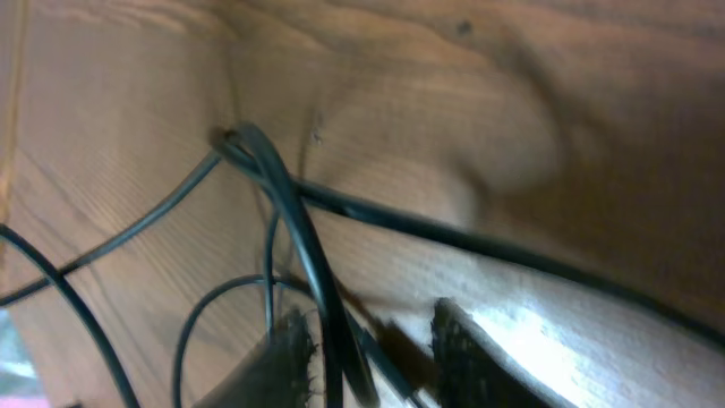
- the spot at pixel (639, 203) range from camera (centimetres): 10.8
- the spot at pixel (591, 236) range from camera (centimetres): 11.5
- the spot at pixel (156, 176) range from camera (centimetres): 28.2
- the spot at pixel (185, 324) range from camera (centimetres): 25.8
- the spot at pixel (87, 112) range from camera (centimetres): 36.8
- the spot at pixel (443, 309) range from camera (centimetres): 14.4
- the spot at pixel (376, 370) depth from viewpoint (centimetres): 16.0
